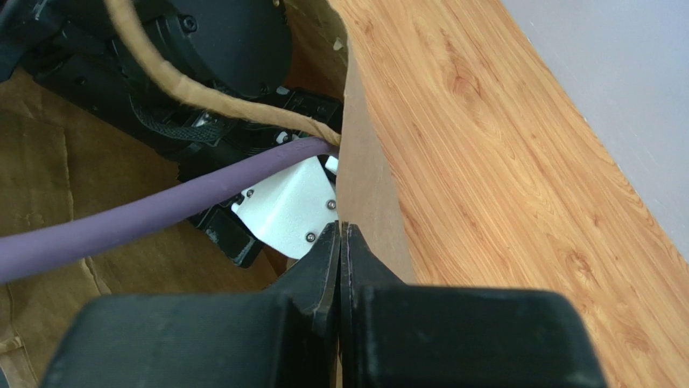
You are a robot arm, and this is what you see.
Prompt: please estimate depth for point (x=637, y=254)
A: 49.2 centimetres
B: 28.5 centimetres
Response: A

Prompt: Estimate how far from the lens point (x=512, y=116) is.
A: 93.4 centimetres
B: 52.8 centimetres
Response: B

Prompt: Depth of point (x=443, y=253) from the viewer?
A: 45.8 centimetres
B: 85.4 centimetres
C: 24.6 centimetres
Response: A

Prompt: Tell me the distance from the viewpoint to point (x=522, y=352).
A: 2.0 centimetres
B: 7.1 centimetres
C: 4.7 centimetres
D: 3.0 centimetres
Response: D

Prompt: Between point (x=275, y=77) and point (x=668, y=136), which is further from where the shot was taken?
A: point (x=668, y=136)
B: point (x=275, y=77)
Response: A

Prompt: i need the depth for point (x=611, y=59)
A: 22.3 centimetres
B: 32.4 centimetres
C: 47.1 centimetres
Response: C

